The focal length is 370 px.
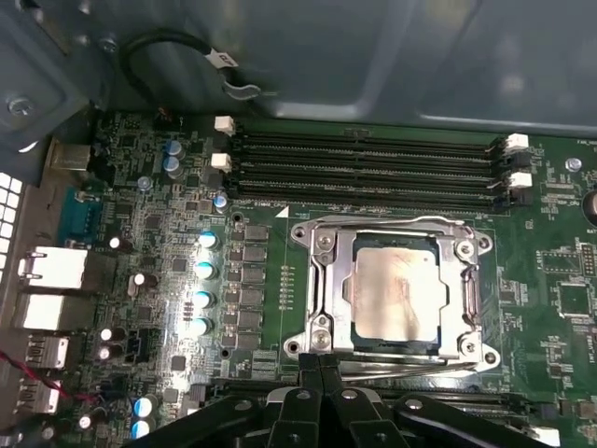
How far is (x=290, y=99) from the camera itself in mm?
194

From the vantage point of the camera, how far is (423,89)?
17.3cm

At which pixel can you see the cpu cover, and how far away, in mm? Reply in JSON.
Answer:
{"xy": [340, 281], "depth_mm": 176}

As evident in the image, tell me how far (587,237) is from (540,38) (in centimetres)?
11.0

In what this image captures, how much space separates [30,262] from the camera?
0.15 m

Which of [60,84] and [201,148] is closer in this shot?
[60,84]

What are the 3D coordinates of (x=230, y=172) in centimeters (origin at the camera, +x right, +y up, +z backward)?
(-3.2, 2.7, -18.1)

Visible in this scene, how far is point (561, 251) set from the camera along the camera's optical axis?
188 millimetres

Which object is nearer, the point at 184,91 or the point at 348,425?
the point at 348,425

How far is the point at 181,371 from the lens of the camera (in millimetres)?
172

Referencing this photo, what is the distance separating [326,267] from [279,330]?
0.04m

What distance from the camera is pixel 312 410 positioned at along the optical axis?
0.11 m

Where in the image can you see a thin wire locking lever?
(392,223)

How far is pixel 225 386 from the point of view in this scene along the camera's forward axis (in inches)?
6.50

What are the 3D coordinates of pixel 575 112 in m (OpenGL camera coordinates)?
(0.140, 0.058, -0.184)

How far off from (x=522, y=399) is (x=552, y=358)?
2.8 centimetres

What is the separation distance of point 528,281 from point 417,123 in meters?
0.10

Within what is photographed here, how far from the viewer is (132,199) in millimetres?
190

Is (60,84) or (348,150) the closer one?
(60,84)
